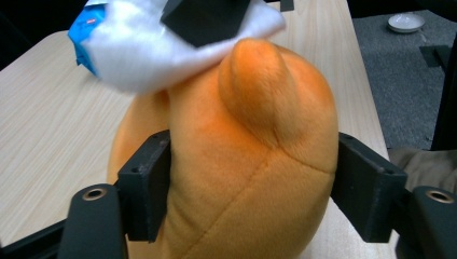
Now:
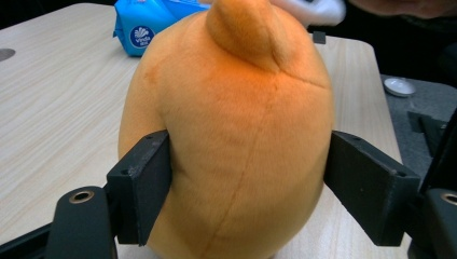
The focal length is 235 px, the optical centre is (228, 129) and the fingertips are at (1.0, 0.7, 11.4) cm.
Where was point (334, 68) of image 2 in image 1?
[304, 36]
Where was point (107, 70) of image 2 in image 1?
[81, 99]
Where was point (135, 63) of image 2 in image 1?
[105, 86]
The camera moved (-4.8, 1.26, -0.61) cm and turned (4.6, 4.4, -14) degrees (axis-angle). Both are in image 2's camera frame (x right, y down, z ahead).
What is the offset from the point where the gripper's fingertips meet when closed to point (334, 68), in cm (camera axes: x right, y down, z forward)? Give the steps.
In image 1: (304, 36)
Lens distortion: small
With the camera's turn undone = (304, 36) rotated by (-4.6, -4.4, 14) degrees = (300, 77)
Shift in x = 300 − 334 = -34 px
Pixels from centre = 300 − 228 = 72 px
Depth = (focal length × move right − pixels from centre × move ahead) ÷ shift = (235 × (-4.8) − 72 × (-0.61)) ÷ (-34) = (-1128 − (-43.92)) ÷ (-34) = -1084.08 ÷ (-34) = 31.9 cm
Right of the camera = (x − centre x) × depth ÷ focal length = (334 − 228) × 31.9 ÷ 235 = 14.4 cm
Down from the camera = (y − centre y) × depth ÷ focal length = (68 − 129) × 31.9 ÷ 235 = -8.3 cm
Offset = (right, down, depth) − fingertips = (14.4, -8.3, 31.9) − (1.0, 0.7, 11.4) = (13.4, -9.0, 20.5) cm
Would the fingertips close on that exact spot? no
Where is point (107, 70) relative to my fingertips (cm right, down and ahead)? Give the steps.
In image 1: (81, 99)
Lens distortion: small
With the camera's turn undone = (81, 99) rotated by (-4.6, -4.4, 14) degrees = (67, 79)
Shift in x = 67 − 107 = -40 px
Pixels from centre = 67 − 228 = -161 px
Depth = (focal length × move right − pixels from centre × move ahead) ÷ shift = (235 × (-4.8) − (-161) × (-0.61)) ÷ (-40) = (-1128 − 98.21) ÷ (-40) = -1226.21 ÷ (-40) = 30.7 cm
Right of the camera ≈ -16.0 cm
Down from the camera ≈ -7.8 cm
Offset = (right, down, depth) − fingertips = (-16.0, -7.8, 30.7) − (1.0, 0.7, 11.4) = (-17.0, -8.5, 19.3) cm
Would the fingertips close on that exact spot? no
